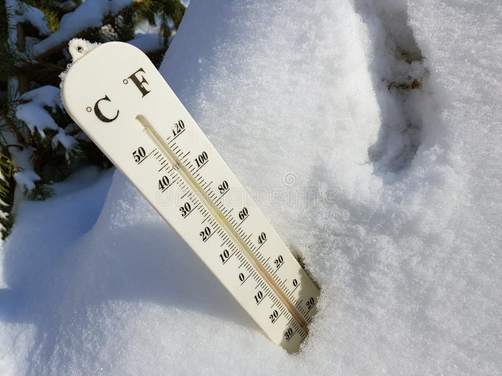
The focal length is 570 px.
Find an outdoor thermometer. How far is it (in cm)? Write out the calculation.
Location: (187, 183)
Opposite edges: (74, 40), (305, 333)
Apparent size = √((305 − 74)² + (333 − 40)²) = 373 px
True size ≈ 17.5 cm
Depth = focal length × true size ÷ apparent size = 570 × 17.5 ÷ 373 = 26.7 cm
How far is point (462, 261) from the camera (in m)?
0.281
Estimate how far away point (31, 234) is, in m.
0.383
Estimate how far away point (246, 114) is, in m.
0.318
